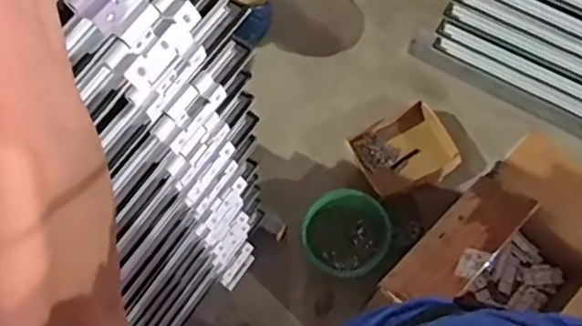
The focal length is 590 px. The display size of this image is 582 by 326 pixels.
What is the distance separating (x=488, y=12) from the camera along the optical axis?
142.0 cm

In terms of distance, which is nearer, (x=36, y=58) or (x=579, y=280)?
(x=36, y=58)

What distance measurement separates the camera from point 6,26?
25.0cm

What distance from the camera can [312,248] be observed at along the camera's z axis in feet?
4.946

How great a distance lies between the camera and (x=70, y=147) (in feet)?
0.922

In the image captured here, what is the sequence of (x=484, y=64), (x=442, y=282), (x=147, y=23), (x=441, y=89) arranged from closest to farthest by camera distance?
(x=147, y=23), (x=442, y=282), (x=484, y=64), (x=441, y=89)

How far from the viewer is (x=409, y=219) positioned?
1515 millimetres

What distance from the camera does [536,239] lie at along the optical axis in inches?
58.44

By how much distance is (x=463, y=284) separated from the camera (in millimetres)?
1293

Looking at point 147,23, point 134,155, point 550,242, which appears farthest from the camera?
point 550,242

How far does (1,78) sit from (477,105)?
1633mm

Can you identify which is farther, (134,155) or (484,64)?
(484,64)

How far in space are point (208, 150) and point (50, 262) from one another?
1.681 feet

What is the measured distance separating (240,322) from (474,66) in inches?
36.11

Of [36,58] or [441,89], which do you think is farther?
[441,89]

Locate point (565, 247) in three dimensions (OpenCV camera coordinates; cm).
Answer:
(65.4, 20.1, 141.3)

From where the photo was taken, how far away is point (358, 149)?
1.604 metres

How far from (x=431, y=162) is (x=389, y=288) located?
0.437m

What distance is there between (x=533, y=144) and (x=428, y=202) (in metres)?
0.292

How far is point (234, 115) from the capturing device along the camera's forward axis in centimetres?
91.6

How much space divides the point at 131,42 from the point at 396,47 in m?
1.271

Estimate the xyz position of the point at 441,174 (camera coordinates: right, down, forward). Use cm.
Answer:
(40.4, 3.1, 158.5)

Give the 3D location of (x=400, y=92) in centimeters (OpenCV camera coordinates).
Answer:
(31.5, -20.2, 169.5)
